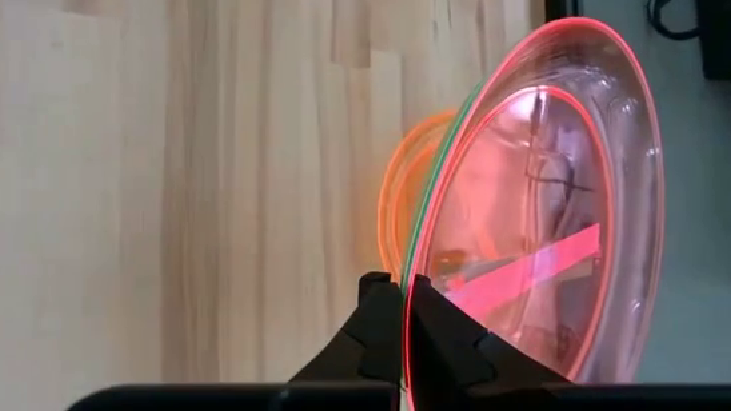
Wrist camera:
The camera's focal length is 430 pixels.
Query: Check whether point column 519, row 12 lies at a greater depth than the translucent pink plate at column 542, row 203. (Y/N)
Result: Y.
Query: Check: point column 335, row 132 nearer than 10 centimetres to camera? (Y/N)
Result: N.
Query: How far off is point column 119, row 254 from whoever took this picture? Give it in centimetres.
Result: 21.1 centimetres.
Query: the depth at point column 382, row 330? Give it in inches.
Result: 2.9 inches.
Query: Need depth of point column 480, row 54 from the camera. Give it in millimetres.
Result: 318 millimetres.
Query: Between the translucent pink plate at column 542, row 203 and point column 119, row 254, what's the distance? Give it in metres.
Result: 0.194 metres.
